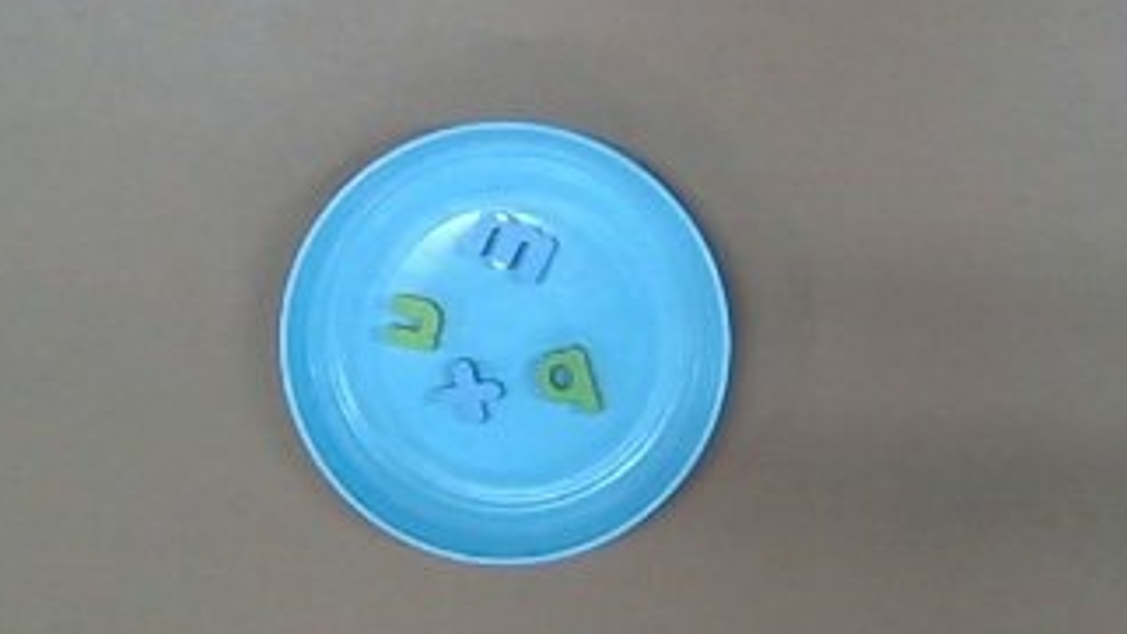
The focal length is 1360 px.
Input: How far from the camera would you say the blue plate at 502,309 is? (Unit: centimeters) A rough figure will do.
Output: 62
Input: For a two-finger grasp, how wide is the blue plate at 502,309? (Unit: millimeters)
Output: 199
